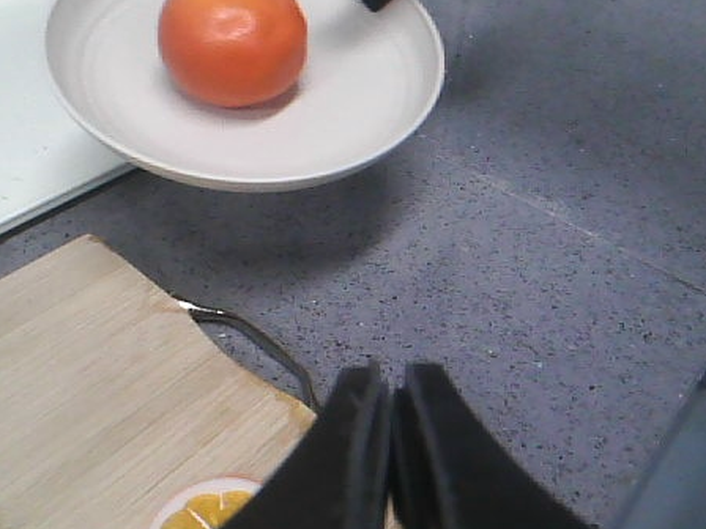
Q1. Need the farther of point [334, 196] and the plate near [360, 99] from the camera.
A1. point [334, 196]

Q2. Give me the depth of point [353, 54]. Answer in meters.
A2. 0.427 meters

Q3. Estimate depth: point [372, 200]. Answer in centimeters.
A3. 47.5 centimeters

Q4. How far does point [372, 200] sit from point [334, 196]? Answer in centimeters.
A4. 2.4 centimeters

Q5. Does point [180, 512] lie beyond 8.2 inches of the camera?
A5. yes

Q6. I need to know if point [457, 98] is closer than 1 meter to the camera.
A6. yes

